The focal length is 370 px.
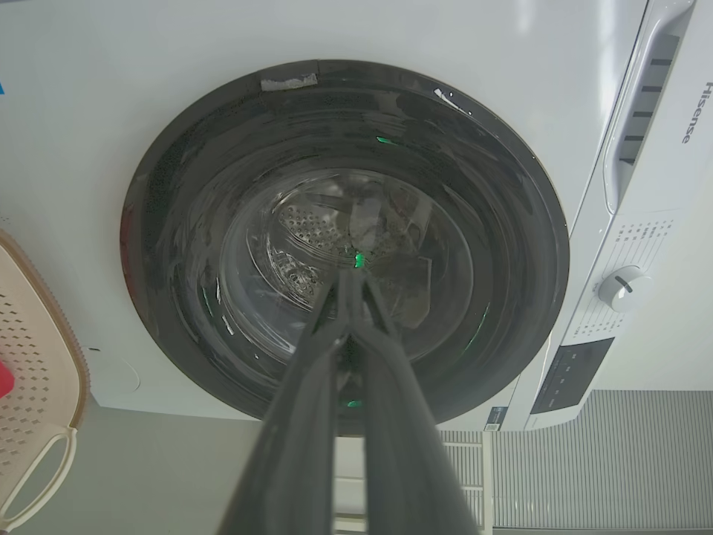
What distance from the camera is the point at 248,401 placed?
0.529 m

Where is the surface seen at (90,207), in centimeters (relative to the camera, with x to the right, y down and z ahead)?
(-31.4, -7.1, 42.0)

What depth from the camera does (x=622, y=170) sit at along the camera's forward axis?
37.3 cm

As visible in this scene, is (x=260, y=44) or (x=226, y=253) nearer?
(x=260, y=44)

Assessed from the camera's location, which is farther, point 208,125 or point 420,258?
point 420,258

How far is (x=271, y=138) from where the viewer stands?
0.333 m

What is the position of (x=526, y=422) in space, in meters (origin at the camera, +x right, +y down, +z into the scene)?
(0.293, 0.268, 0.630)

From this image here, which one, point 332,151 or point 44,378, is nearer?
point 332,151

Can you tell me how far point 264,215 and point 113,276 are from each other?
0.749 ft

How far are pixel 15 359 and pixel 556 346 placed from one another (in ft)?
2.407

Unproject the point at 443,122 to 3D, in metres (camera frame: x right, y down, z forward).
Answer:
(0.075, -0.126, 0.311)

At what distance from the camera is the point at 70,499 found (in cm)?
60.4

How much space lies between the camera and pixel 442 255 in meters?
0.442

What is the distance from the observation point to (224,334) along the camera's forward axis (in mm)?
487

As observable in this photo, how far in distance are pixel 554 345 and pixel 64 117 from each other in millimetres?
666

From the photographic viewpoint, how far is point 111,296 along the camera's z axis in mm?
499

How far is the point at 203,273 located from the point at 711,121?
1.877ft

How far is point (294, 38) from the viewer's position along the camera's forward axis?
303 millimetres

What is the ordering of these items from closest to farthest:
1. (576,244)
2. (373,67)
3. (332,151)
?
(373,67) → (332,151) → (576,244)

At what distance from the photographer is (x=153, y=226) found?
390 mm

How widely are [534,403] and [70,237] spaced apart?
71.9cm

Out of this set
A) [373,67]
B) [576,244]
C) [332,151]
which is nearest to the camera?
[373,67]

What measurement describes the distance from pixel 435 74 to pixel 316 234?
23.3cm
